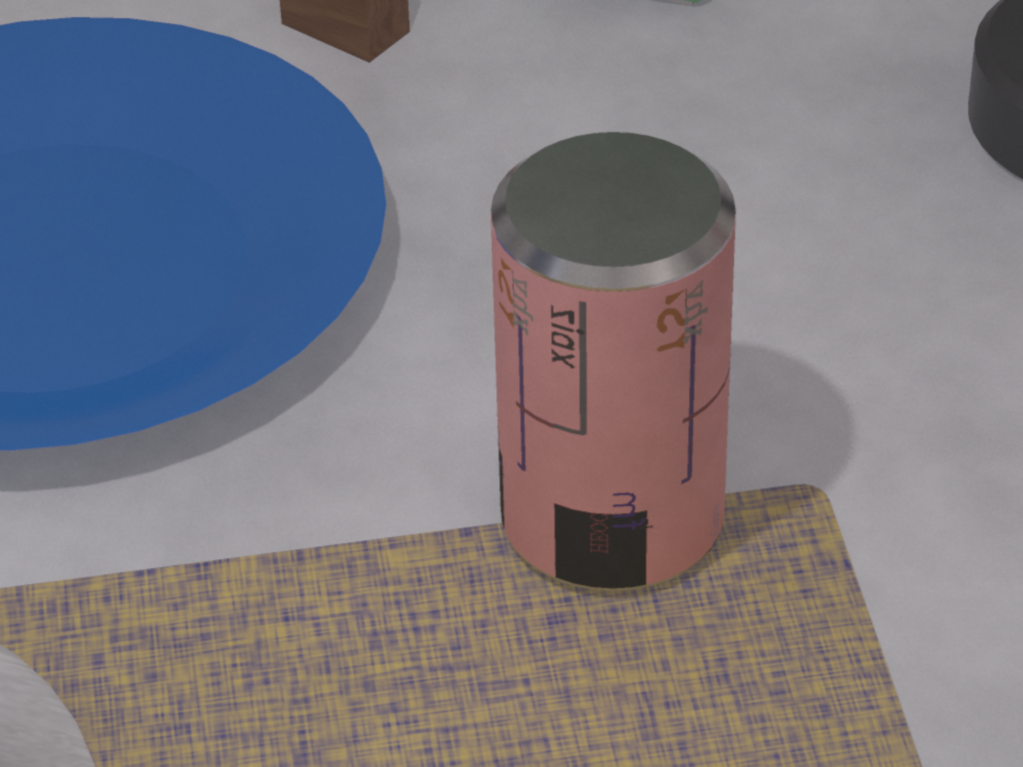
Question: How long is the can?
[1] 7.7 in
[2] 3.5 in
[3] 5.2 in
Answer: 3

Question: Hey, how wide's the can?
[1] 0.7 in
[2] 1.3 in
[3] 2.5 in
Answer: 3

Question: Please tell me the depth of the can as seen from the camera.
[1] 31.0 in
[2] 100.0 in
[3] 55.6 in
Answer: 1

